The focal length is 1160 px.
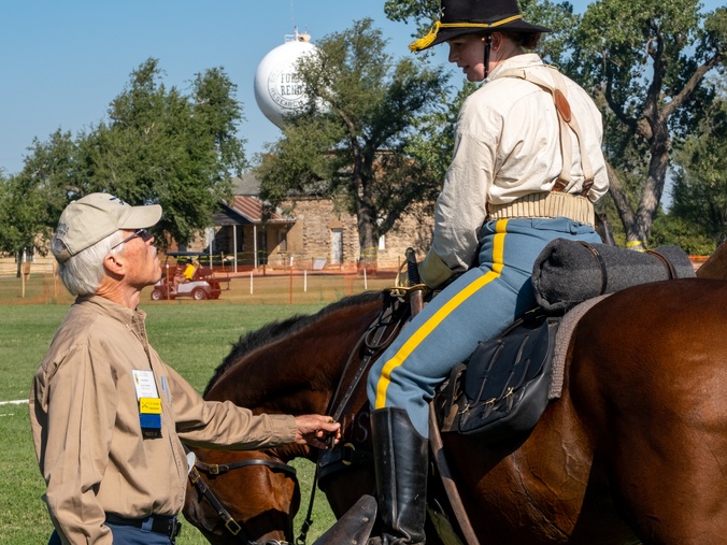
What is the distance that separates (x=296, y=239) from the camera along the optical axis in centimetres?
7575

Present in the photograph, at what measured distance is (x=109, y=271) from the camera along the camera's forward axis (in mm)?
3590

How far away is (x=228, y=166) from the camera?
78.3m

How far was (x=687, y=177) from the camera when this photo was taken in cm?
6714

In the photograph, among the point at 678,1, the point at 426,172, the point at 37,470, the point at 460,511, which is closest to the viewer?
the point at 460,511

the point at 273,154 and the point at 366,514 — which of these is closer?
the point at 366,514

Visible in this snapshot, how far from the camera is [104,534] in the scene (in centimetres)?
322

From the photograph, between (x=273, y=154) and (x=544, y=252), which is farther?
(x=273, y=154)

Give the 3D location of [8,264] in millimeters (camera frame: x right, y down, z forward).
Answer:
(-22918, -473, 75822)

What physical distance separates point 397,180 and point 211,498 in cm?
5918

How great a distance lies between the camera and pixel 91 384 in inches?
131

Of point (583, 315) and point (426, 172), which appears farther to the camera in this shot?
point (426, 172)

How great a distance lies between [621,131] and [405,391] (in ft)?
191

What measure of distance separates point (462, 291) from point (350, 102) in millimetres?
60282

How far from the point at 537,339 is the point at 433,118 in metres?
54.5

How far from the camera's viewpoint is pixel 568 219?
412cm

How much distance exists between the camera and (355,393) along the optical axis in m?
4.50

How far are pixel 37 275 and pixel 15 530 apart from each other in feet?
182

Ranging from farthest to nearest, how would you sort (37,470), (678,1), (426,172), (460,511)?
(426,172) → (678,1) → (37,470) → (460,511)

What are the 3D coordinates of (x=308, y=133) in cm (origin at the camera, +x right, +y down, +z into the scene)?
(-304, -763, 6419)

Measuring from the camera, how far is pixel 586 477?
3553 millimetres

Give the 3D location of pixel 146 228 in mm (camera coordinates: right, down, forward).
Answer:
(-689, -140, 3726)

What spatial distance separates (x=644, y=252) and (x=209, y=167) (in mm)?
63450
